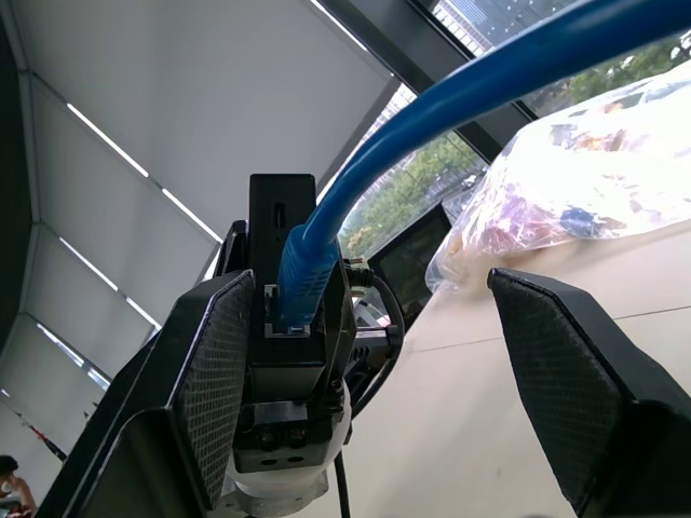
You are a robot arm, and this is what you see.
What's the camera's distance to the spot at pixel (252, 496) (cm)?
18.9
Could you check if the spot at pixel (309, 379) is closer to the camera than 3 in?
nope
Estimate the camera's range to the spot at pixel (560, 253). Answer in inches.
16.4
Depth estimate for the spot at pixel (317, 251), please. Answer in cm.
8.0
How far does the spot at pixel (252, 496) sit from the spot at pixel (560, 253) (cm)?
36.3
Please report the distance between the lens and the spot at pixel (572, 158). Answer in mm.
431
